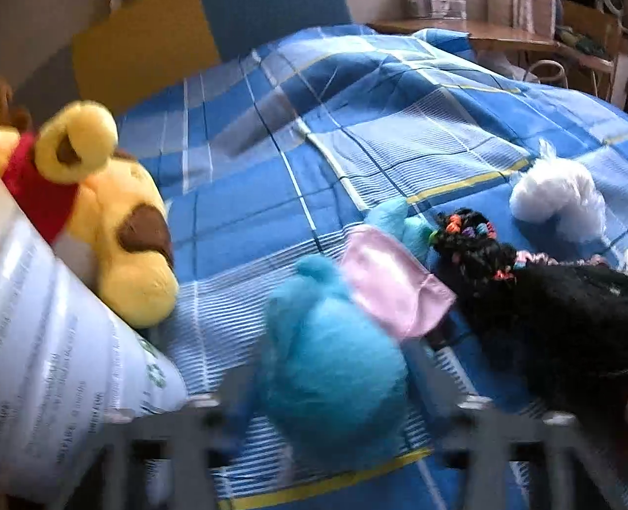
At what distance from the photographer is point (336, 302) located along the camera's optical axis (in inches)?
4.00

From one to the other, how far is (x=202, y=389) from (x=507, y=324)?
0.18 metres

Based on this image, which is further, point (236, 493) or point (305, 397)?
point (236, 493)

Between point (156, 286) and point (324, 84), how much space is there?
0.34m

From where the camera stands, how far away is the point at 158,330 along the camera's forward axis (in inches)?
7.27

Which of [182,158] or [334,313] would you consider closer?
[334,313]

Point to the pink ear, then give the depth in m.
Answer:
(393,285), 0.133 m

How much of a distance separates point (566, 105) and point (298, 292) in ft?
1.62

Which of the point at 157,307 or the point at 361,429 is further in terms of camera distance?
the point at 157,307

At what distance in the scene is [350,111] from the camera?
34.2 cm

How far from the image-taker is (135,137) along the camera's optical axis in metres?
0.44

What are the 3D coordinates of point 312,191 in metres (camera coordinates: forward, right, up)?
(0.250, -0.001, 0.053)

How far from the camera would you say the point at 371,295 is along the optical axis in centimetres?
12.6

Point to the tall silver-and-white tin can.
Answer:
[20,338]

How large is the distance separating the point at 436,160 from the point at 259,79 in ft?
1.18

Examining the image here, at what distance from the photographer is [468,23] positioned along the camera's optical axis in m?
0.78

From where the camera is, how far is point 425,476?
10.3 cm

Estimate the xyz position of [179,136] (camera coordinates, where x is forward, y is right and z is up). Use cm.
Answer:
(44.6, -22.8, 19.9)

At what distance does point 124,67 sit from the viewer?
1.768ft
